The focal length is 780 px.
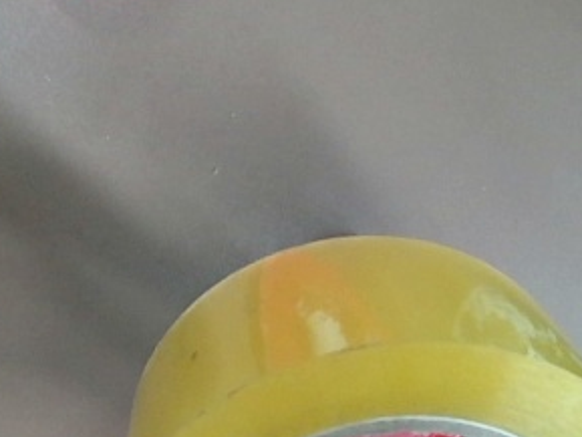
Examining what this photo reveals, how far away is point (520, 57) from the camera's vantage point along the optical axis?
505mm

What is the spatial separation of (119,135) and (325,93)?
11.8 centimetres

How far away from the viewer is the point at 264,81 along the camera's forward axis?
385 millimetres

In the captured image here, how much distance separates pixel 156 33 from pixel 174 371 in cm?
23.5

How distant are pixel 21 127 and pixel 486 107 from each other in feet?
0.976

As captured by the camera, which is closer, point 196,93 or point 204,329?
point 204,329

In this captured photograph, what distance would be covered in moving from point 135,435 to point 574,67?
1.587 ft

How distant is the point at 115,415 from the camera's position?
1.321 feet

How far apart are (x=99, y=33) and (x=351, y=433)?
24.6 cm

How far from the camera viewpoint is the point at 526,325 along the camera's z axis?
0.129m

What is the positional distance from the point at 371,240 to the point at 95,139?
0.219m

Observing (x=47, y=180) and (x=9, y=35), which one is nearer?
(x=9, y=35)

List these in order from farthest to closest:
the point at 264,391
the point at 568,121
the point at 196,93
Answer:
the point at 568,121 > the point at 196,93 > the point at 264,391

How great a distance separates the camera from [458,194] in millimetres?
518

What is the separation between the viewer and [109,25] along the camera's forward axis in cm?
32.4

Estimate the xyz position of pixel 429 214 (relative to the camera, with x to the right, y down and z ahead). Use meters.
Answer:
(0.086, -0.001, 0.507)

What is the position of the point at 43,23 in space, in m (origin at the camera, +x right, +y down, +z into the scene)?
(-0.098, -0.077, 0.305)

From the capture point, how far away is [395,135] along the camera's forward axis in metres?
0.460

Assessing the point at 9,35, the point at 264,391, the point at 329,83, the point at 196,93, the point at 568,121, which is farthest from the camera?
the point at 568,121

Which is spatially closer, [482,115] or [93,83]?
[93,83]

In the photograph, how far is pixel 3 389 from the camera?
352mm

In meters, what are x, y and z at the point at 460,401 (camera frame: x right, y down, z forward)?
(0.025, 0.028, 0.120)

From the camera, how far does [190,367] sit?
0.424 feet
